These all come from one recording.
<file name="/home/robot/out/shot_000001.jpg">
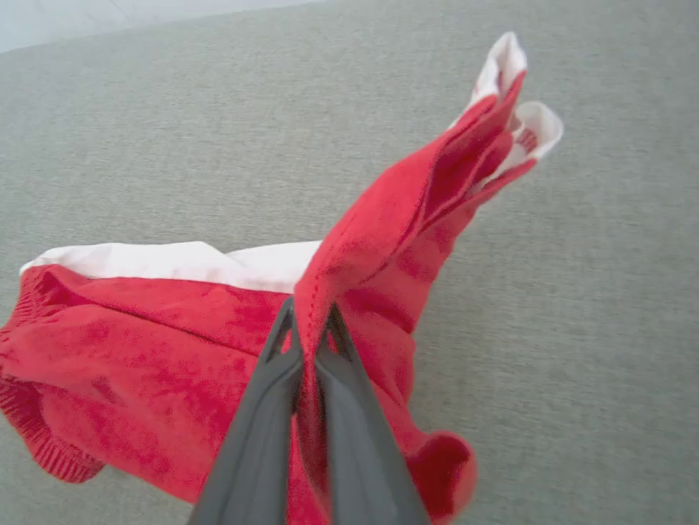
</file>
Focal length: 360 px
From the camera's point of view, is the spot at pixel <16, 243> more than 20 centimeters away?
Yes
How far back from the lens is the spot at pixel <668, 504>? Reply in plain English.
12.2 centimeters from the camera.
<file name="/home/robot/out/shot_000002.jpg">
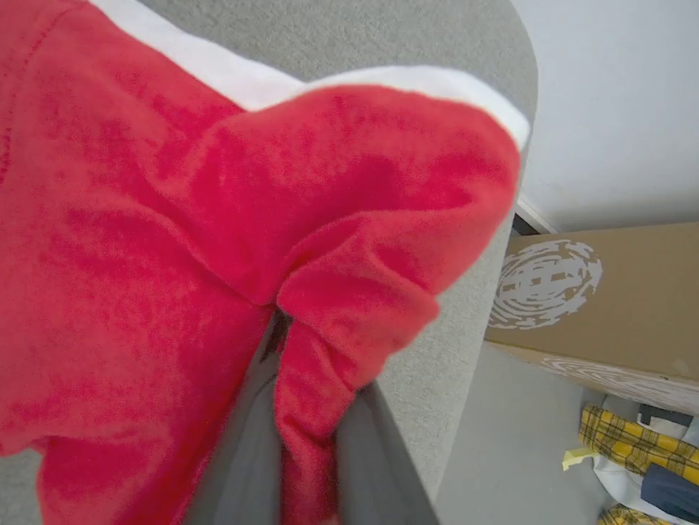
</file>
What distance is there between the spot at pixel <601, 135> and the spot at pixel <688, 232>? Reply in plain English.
23.4 centimeters or so.
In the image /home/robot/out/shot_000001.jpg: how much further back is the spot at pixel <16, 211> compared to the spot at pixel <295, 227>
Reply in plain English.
Estimated 6.5 centimeters.
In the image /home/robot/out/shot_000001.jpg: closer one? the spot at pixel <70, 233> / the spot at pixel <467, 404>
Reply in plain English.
That would be the spot at pixel <467, 404>.
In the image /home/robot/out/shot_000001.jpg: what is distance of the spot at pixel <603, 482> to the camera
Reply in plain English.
Estimated at 12.8 centimeters.
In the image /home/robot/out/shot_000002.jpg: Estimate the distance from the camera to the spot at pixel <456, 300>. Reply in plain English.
It's 21.7 centimeters away.
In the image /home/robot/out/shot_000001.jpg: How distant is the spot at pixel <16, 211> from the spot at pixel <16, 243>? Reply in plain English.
The distance is about 3.9 centimeters.
